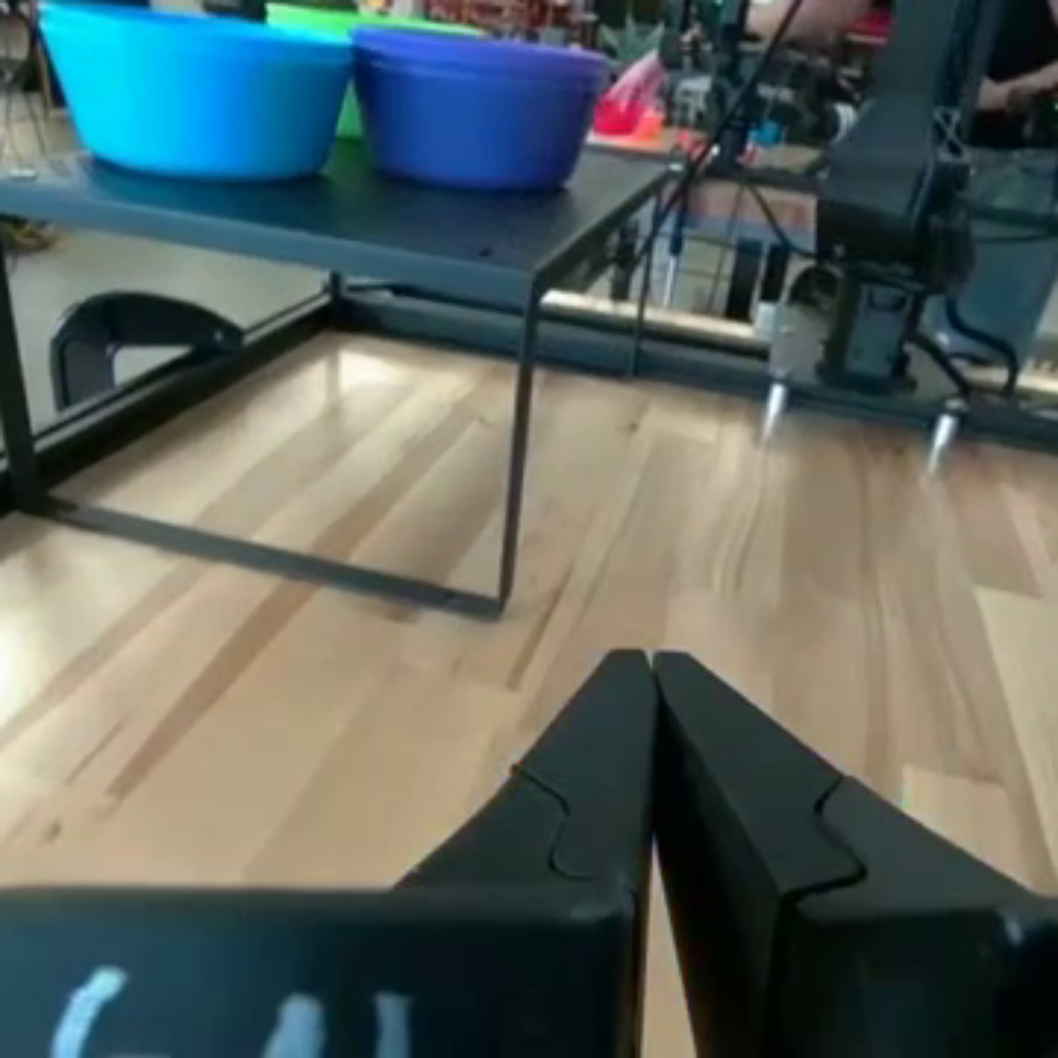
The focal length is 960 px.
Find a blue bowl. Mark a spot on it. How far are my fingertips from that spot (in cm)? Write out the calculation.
Where the fingertips would meet: at (665, 704), depth ≈ 11.0 cm
Blue bowl: at (201, 92), depth ≈ 35.1 cm
Forward = object depth - fingertip depth = 35.1 - 11.0 = 24.1 cm
Right of the fingertips ≈ -15.0 cm
Down from the fingertips ≈ -18.4 cm
Straight-line distance = √(forward² + right² + down²) = √(24.1² + (-15.0)² + (-18.4)²) = 33.8 cm
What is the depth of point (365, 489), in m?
0.458
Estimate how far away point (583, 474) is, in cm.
49.9
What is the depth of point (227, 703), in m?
0.312
